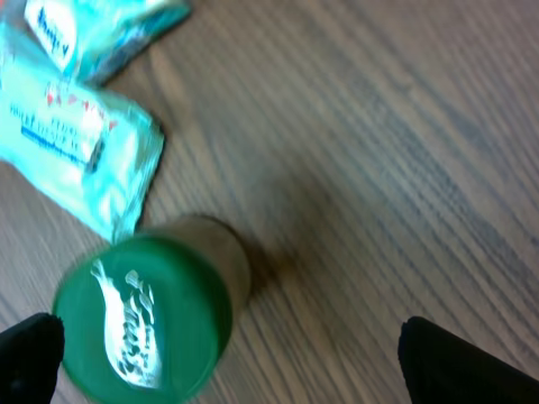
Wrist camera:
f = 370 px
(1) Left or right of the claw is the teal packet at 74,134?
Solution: Going by the photo, left.
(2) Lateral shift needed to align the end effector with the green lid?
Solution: 0.9 in to the left to line up with the green lid.
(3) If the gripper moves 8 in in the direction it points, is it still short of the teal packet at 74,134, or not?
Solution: No.
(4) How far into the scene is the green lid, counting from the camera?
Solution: About 4.8 in from the camera.
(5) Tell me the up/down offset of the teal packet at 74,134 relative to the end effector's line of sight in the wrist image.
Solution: 0.9 in up.
